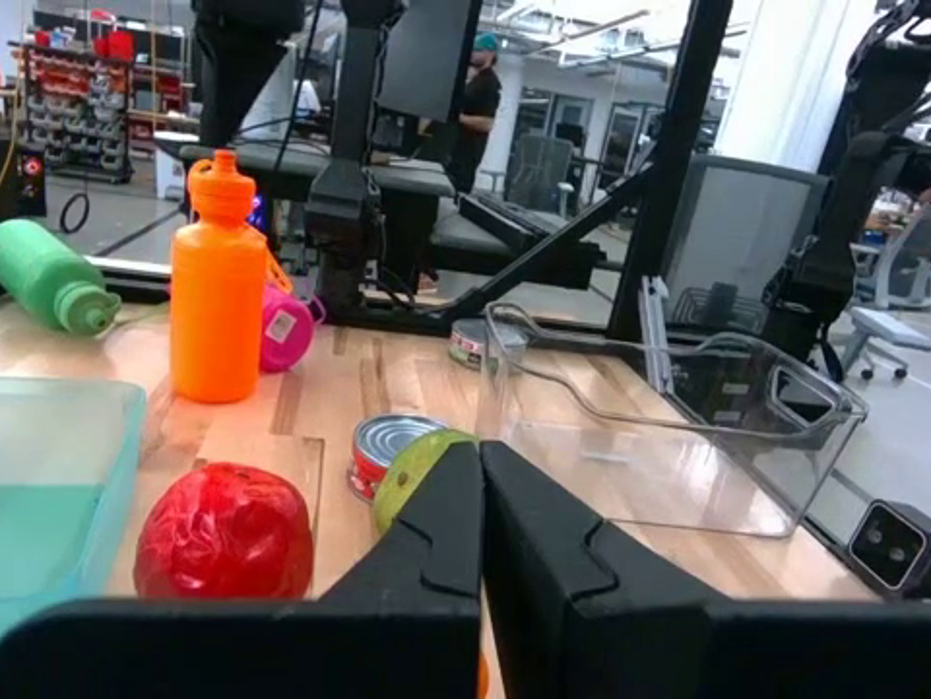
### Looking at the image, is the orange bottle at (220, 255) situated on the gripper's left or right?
Left.

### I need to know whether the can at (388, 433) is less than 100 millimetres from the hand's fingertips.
No.

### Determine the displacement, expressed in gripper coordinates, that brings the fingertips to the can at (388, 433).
Left 3.5 centimetres, down 14.7 centimetres, forward 30.1 centimetres.

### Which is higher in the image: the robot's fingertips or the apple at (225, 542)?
The robot's fingertips.

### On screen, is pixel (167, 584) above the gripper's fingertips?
No.

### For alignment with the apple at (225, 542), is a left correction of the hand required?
Yes.

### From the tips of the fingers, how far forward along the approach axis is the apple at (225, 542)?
13.0 centimetres.

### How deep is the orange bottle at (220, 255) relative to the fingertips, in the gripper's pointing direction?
37.4 centimetres.

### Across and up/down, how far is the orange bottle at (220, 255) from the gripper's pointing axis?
Left 16.4 centimetres, down 3.4 centimetres.

